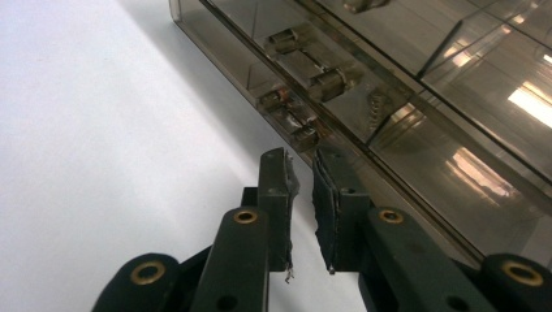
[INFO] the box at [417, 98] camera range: 0.085 m
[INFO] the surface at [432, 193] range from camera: 0.097 m
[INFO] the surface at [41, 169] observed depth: 0.126 m
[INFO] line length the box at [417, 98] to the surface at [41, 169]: 0.155 m
